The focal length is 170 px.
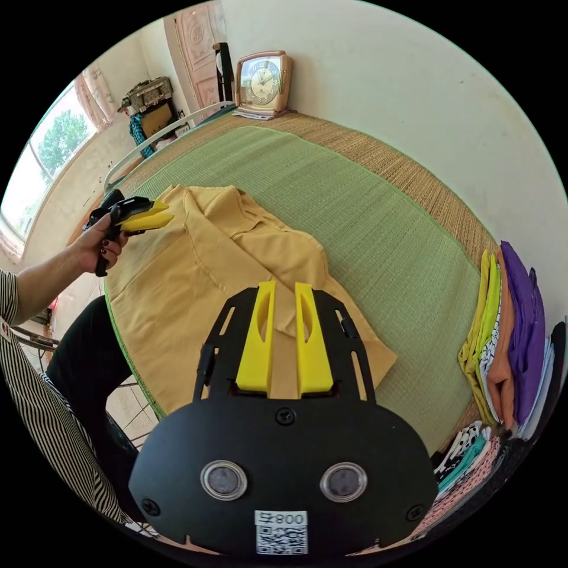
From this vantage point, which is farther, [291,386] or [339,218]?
[339,218]

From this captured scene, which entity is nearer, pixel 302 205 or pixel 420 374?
pixel 420 374

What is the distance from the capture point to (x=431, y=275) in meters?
0.263

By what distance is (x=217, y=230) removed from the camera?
0.272 meters

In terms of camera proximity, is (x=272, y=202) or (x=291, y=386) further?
(x=272, y=202)

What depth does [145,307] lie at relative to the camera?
25.4 cm

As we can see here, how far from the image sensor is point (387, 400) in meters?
0.200

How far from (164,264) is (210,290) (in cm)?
13.4

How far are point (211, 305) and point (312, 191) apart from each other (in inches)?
12.58

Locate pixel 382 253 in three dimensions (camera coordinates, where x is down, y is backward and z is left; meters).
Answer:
(-0.068, -0.286, -0.184)

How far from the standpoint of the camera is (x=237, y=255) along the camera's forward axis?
0.265 metres

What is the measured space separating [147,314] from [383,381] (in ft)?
1.409

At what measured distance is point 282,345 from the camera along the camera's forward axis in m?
0.232

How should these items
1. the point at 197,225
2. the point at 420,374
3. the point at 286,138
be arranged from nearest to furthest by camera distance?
1. the point at 420,374
2. the point at 197,225
3. the point at 286,138

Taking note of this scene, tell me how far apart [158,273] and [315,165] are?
458mm

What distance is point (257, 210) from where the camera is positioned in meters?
0.323

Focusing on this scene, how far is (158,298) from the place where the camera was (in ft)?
0.853

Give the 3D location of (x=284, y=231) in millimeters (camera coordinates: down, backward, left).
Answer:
(-94, -264, 5)

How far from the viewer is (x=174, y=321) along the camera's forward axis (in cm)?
24.7

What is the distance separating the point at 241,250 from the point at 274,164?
304mm

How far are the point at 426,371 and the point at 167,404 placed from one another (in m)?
0.450

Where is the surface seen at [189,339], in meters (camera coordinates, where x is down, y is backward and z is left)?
(0.083, -0.237, 0.160)

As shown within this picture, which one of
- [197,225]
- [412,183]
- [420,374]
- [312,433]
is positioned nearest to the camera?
[312,433]
